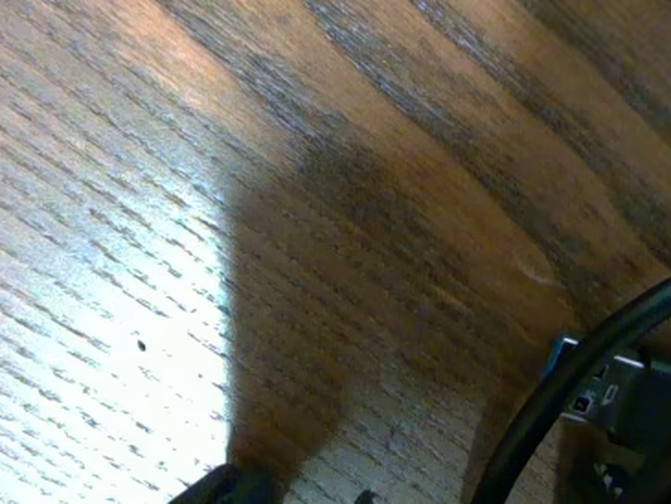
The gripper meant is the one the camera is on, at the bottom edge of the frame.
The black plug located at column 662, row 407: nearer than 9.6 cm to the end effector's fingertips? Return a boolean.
True
